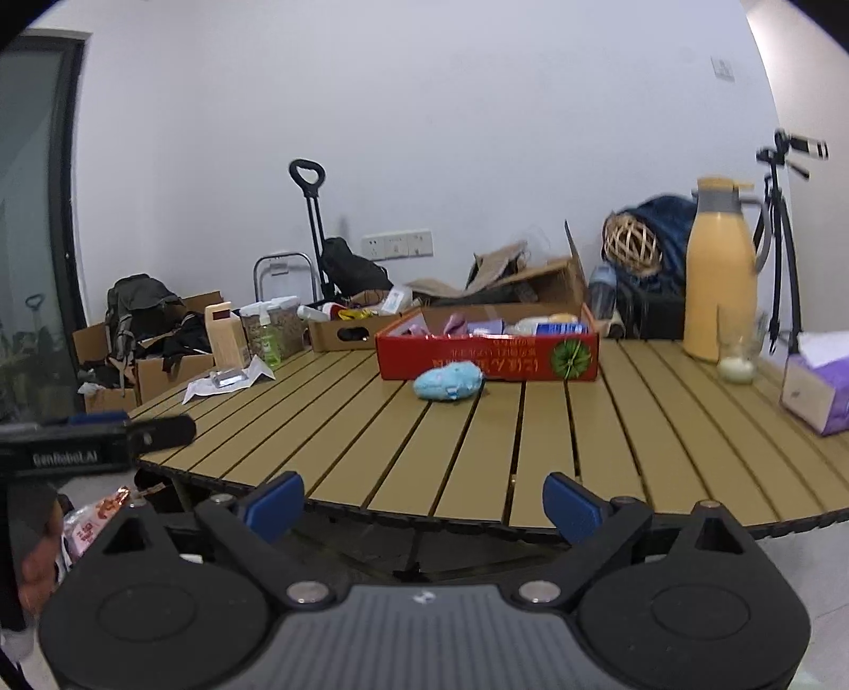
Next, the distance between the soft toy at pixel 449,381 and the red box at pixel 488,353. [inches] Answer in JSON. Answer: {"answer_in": 3.4}
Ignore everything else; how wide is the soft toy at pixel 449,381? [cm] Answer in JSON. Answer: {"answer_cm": 4.8}
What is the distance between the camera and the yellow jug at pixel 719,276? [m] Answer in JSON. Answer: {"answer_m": 0.475}
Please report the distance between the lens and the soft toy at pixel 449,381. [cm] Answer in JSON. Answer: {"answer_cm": 49.0}
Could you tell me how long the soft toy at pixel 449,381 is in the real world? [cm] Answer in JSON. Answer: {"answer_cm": 9.2}
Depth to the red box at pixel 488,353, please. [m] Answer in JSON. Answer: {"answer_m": 0.541}
